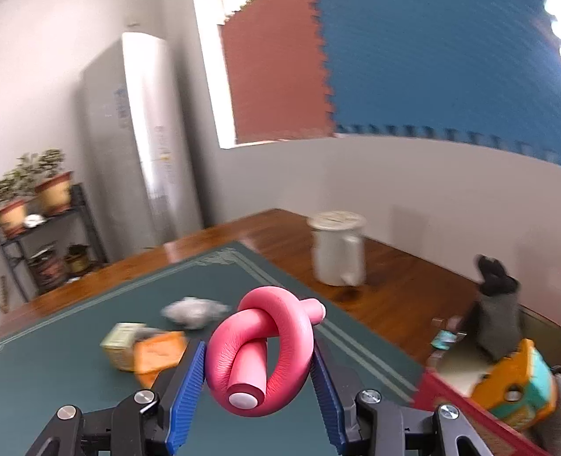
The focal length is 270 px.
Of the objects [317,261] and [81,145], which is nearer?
[317,261]

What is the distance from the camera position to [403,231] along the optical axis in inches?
20.06

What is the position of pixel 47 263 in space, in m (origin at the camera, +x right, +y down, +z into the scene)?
(-1.315, 0.135, 1.111)

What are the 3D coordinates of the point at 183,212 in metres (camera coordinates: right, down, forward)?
(-0.515, -0.095, 1.400)

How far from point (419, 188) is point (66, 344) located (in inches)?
27.63

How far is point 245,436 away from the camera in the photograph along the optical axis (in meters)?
0.194

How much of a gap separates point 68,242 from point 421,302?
188.3 centimetres

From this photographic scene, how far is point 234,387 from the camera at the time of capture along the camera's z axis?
0.085 m

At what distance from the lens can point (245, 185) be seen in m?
1.102

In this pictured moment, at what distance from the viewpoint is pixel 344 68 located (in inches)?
21.44

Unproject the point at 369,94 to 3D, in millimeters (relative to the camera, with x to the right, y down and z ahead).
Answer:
(194, -294, 519)

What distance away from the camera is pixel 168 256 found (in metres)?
0.653

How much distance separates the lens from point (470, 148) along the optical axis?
34.0 centimetres

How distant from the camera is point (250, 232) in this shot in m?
0.731

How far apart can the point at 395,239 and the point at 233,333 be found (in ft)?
1.639

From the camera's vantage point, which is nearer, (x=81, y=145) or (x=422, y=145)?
(x=422, y=145)

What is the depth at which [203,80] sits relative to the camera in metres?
1.167

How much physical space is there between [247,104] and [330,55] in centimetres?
44.9

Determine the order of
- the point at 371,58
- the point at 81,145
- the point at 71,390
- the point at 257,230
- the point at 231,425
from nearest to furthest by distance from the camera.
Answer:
the point at 231,425, the point at 71,390, the point at 371,58, the point at 257,230, the point at 81,145

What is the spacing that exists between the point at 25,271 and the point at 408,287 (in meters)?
2.063

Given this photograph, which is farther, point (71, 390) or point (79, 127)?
point (79, 127)

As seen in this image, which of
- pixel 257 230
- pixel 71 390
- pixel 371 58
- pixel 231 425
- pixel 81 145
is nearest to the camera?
pixel 231 425

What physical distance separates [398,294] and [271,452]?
296 millimetres
